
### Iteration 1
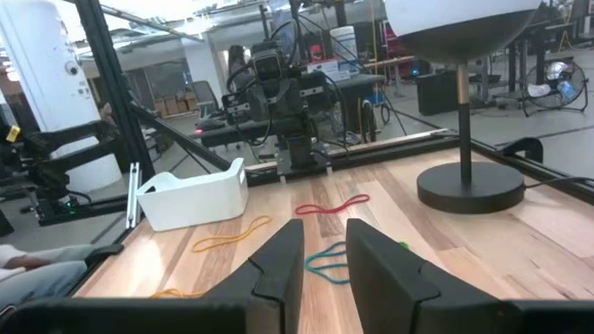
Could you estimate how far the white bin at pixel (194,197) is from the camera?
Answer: around 595 mm
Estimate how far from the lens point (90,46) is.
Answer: around 667 mm
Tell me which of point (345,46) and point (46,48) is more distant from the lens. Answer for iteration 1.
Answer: point (46,48)
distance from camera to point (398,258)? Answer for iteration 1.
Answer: around 75 mm

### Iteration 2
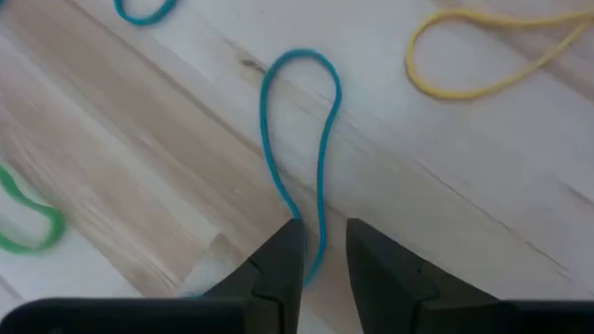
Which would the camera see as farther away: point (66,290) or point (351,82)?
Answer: point (66,290)
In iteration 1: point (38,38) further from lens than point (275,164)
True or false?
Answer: true
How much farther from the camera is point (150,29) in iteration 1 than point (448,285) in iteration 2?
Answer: 4162 mm
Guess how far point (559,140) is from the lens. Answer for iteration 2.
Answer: around 106 mm
